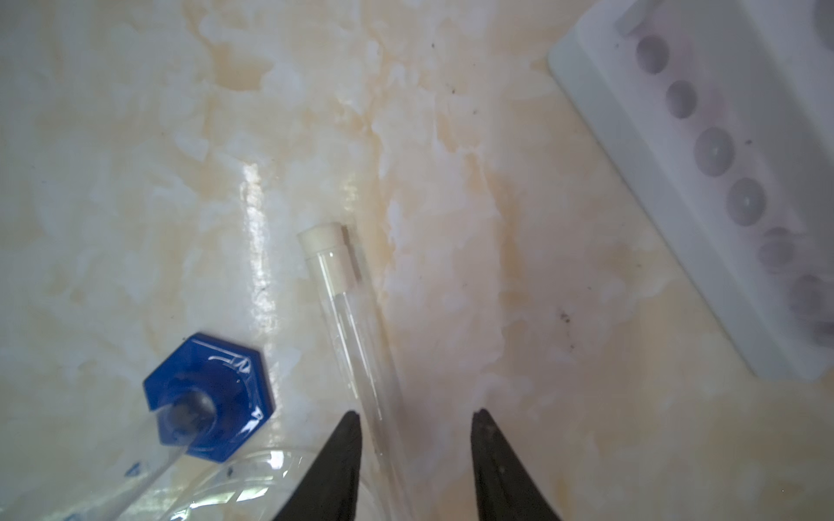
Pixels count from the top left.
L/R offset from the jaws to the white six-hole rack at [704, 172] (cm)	right: 10
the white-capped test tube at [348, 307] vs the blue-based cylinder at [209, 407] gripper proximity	white-capped test tube
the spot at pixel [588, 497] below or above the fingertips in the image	below
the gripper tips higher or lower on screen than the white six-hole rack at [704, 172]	lower
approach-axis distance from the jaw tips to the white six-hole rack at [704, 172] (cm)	4
